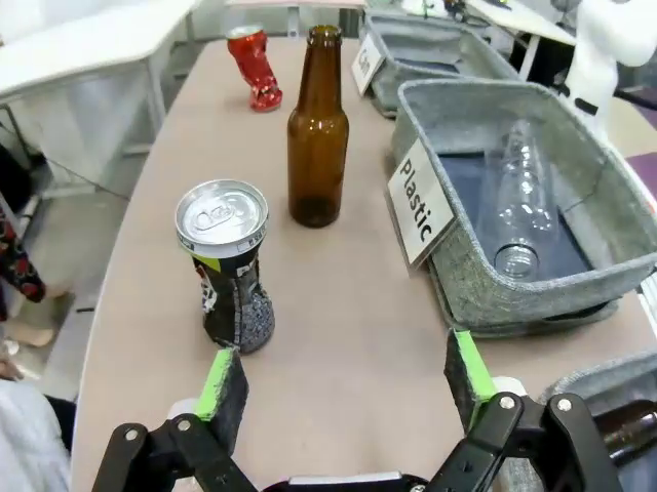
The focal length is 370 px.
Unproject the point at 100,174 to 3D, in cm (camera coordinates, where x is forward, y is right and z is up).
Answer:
(160.7, -115.6, 39.0)

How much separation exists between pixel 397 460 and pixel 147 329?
0.747ft

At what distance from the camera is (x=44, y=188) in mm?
1573

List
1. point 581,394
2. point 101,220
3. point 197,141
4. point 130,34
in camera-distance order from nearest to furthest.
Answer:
point 581,394 → point 197,141 → point 130,34 → point 101,220

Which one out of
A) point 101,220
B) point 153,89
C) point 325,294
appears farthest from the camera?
point 101,220

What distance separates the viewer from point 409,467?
0.761 feet

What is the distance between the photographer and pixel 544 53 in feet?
5.890

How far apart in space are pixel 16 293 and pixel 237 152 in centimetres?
141.4

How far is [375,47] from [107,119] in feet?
5.431

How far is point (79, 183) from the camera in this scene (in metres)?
1.590

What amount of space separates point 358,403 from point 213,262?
0.153 m

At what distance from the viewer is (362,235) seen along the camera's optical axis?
369 millimetres

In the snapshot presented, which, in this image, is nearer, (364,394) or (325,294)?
(364,394)

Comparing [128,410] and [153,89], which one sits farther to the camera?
[153,89]

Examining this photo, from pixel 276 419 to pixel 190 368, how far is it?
8.0 cm

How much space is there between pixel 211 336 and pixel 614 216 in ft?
1.374

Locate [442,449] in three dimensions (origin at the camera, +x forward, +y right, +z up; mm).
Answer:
(241, 85, -147)

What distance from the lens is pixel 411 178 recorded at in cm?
35.6

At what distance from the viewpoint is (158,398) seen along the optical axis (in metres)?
0.252

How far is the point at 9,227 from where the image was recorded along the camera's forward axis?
88.4 centimetres

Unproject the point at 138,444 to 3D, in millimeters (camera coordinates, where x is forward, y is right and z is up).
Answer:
(81, -51, -51)

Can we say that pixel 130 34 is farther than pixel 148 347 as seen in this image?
Yes

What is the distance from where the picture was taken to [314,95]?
27.1cm
